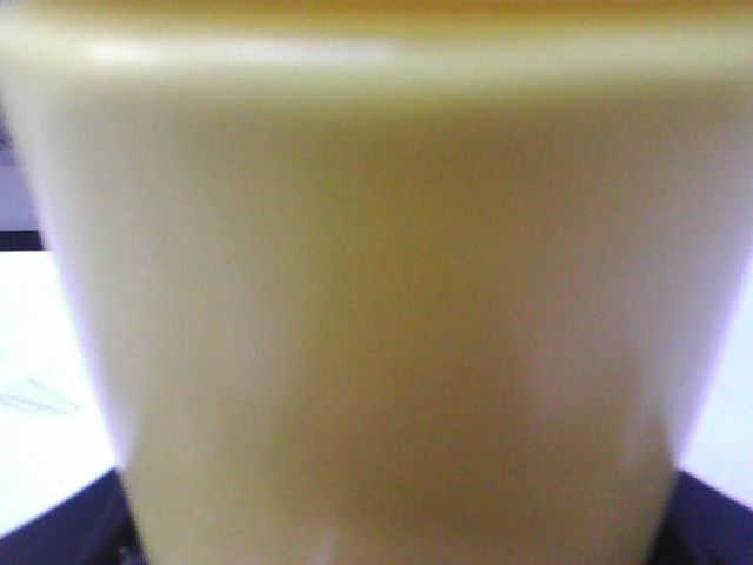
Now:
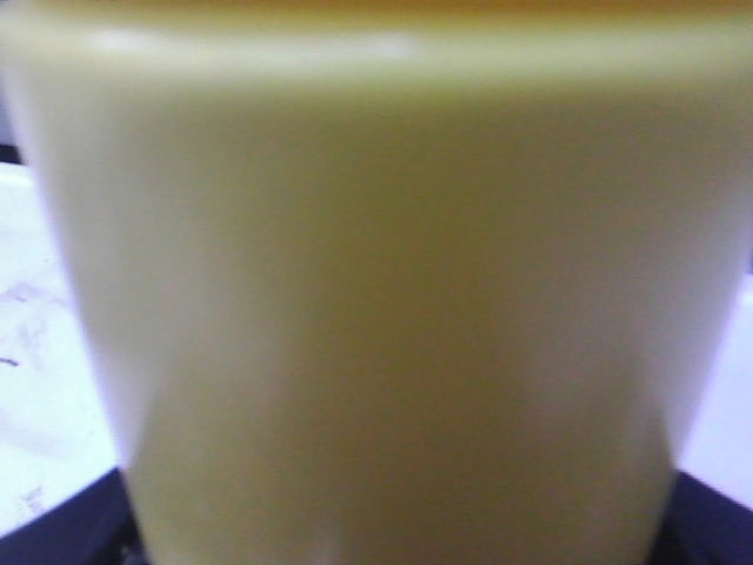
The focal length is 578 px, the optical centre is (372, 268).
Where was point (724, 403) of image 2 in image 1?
[717, 377]
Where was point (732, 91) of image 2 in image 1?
out of view
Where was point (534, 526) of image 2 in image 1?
on the gripper
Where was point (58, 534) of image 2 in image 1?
on the gripper
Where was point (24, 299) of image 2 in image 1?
out of view
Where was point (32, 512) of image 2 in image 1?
out of view
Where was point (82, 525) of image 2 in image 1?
on the gripper
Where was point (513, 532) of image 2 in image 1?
on the gripper
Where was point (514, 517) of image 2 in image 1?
on the gripper
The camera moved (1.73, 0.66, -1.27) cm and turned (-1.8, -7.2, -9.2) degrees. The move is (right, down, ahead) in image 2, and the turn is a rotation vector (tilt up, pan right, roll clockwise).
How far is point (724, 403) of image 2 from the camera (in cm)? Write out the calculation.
Match in image 1: (717, 377)
Lens distortion: small
With the camera's turn undone = (717, 377) rotated by (1.8, 7.2, 9.2) degrees = (798, 431)
Disparity in x = 798 - 724 = 74 px
Pixels from centre = 798 - 372 = 426 px
Depth = (focal length * move right - pixels from centre * move ahead) / disparity = (578 * 1.73 - 426 * (-1.27)) / 74 = (999.94 - (-541.02)) / 74 = 1540.96 / 74 = 20.8 cm
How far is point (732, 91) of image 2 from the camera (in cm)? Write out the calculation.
Match in image 1: out of view, so can't triangulate
Depth ~ 7.6 cm
